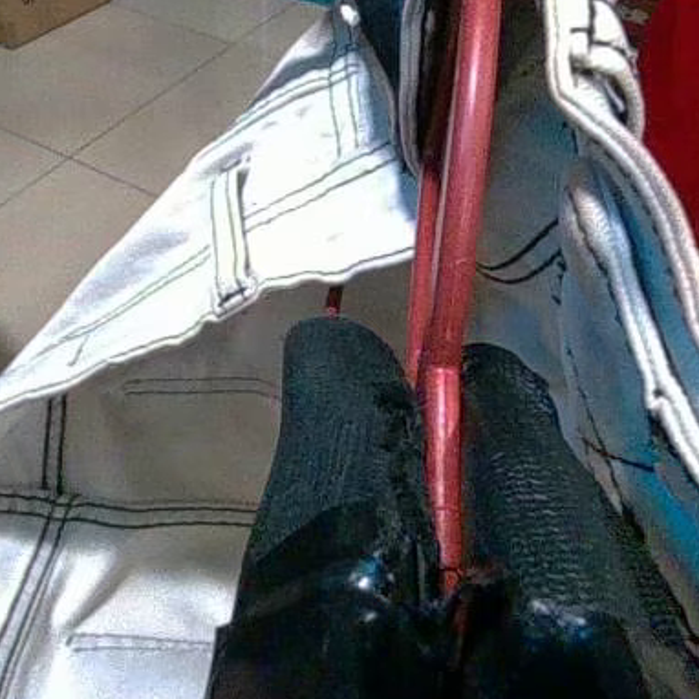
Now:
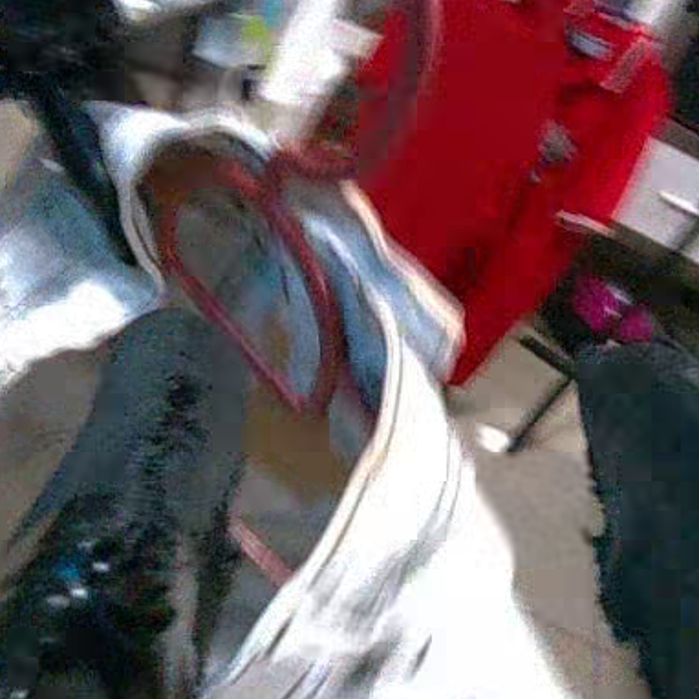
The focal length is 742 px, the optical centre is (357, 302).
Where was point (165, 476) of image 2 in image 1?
on the gripper
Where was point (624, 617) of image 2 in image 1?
on the gripper
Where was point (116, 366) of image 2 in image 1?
on the gripper
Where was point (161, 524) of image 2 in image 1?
on the gripper
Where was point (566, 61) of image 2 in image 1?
out of view
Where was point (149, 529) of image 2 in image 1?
on the gripper
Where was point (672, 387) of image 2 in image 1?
on the gripper
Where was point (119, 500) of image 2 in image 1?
on the gripper
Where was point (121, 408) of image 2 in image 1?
on the gripper
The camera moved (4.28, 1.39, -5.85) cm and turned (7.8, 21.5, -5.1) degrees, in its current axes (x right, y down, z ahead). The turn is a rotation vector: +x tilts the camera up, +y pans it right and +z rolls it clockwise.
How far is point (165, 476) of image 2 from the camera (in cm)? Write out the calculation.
In image 1: it moves with the camera, so can't triangulate
Depth by eye ≈ 6.5 cm
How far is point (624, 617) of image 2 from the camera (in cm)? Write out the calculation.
In image 1: it moves with the camera, so can't triangulate
Depth by eye ≈ 7.7 cm
